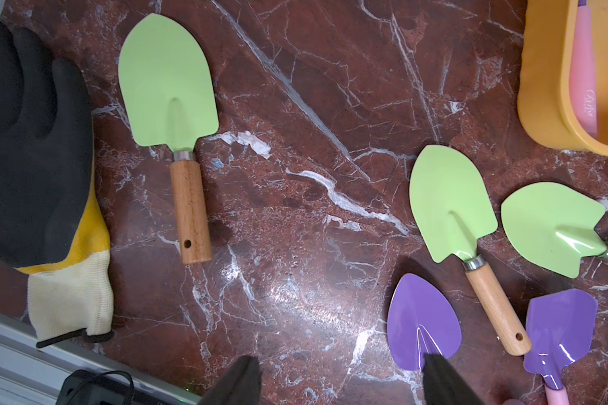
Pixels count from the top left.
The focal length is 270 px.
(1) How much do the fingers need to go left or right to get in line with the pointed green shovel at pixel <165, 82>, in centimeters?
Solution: 14.6 left
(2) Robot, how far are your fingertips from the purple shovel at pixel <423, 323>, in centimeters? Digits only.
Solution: 18.9
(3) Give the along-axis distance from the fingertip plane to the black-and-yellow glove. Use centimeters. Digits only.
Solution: 13.1
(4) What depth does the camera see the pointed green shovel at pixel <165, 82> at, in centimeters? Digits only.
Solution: 22.7
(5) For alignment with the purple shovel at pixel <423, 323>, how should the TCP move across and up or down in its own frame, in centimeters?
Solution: 8.0 right and 11.6 down
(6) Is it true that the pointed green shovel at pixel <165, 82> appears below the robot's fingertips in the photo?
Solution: no
